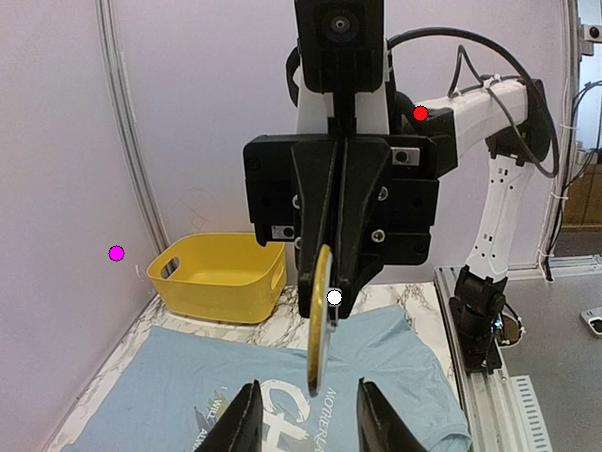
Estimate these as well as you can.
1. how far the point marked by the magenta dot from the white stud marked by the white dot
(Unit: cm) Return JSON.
{"value_cm": 74.8}
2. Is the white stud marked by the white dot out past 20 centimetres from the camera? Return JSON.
{"value": false}
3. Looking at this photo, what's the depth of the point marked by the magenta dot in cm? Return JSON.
{"value_cm": 67.2}
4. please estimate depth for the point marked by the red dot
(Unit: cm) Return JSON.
{"value_cm": 23.8}
